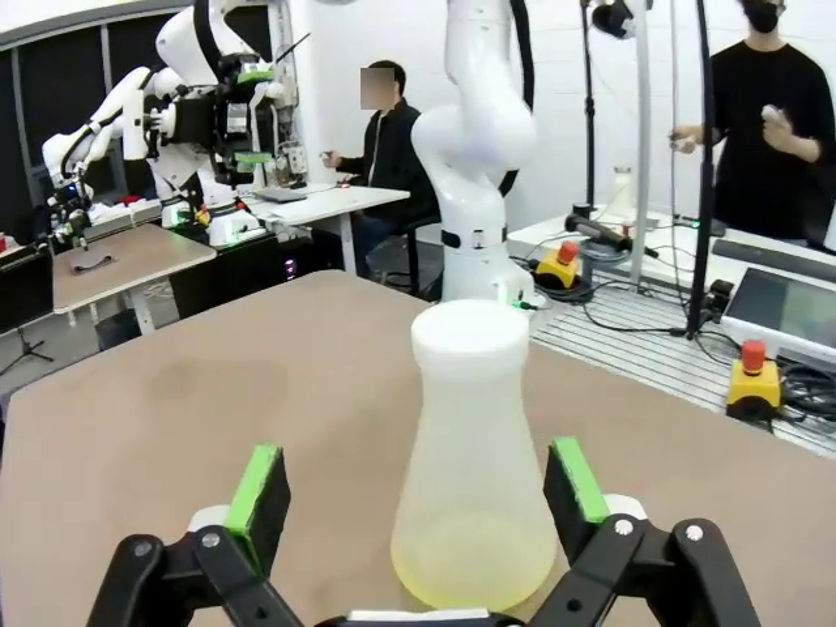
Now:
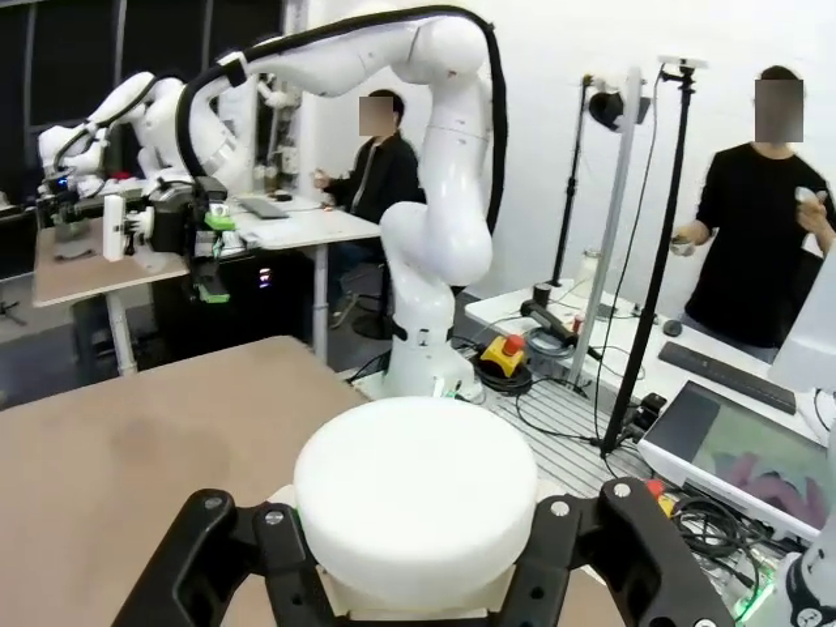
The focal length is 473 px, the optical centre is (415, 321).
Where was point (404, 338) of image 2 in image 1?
[457, 245]
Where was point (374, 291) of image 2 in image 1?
[403, 269]
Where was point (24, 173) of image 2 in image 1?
[31, 213]
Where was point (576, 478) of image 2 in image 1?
[666, 366]
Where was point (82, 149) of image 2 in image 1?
[88, 149]
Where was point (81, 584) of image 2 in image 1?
[108, 538]
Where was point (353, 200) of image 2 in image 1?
[369, 175]
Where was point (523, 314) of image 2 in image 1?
[568, 229]
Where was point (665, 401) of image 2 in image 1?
[733, 285]
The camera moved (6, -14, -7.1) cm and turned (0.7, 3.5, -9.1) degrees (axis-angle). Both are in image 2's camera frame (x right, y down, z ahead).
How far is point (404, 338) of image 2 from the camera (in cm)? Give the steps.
Match in image 1: (457, 245)
Lens distortion: small
With the camera's turn undone = (457, 245) rotated by (-0.7, -3.5, 9.1) degrees = (439, 256)
Shift in y = 256 - 338 = -82 px
Pixels from centre = 256 - 321 = -65 px
Depth = (focal length × move down - pixels from centre × move ahead) / shift = (473 × (-14) - (-65) × (-7.1)) / (-82) = (-6622 - 461.5) / (-82) = -7083.5 / (-82) = 86.4 cm
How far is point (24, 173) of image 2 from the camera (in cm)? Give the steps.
Match in image 1: (31, 213)
Lens distortion: too large to triangulate
Depth by eye ≈ 282.9 cm
